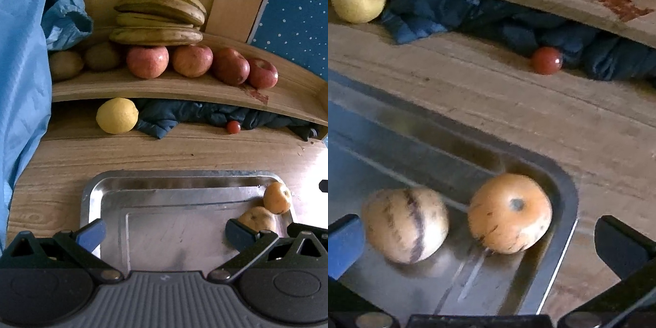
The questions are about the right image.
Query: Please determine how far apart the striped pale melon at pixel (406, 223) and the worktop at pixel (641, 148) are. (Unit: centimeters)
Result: 19.2 centimeters
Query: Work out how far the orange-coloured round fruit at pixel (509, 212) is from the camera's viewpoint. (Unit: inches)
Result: 7.7 inches
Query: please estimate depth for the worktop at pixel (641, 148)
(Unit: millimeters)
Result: 267 millimeters
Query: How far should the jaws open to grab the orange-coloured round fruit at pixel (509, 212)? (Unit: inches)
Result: 1.9 inches
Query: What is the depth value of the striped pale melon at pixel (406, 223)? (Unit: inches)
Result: 7.3 inches
